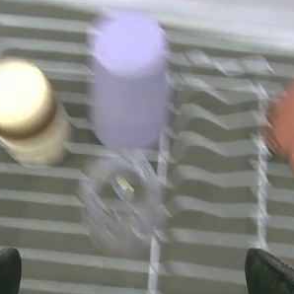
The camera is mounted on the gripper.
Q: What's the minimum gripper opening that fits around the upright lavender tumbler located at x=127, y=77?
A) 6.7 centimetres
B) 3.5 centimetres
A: A) 6.7 centimetres
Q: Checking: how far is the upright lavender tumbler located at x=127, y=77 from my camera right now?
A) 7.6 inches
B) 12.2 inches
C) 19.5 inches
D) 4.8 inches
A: B) 12.2 inches
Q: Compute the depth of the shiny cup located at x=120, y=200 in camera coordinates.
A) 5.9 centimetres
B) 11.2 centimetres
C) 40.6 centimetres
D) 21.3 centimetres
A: C) 40.6 centimetres
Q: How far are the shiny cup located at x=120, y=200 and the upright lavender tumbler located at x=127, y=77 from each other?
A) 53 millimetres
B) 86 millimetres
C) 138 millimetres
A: C) 138 millimetres
